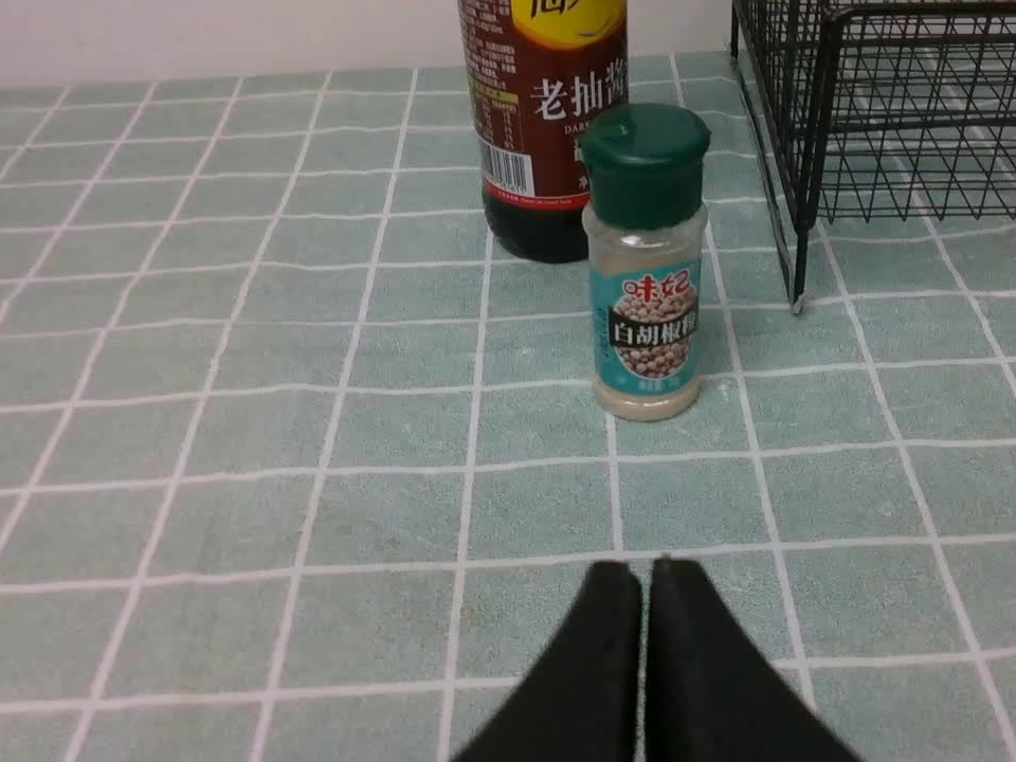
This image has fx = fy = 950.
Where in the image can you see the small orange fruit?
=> I don't see any small orange fruit in this image.
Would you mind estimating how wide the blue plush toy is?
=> This image doesn't seem to have a blue plush toy in it.
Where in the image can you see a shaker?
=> x=646, y=296
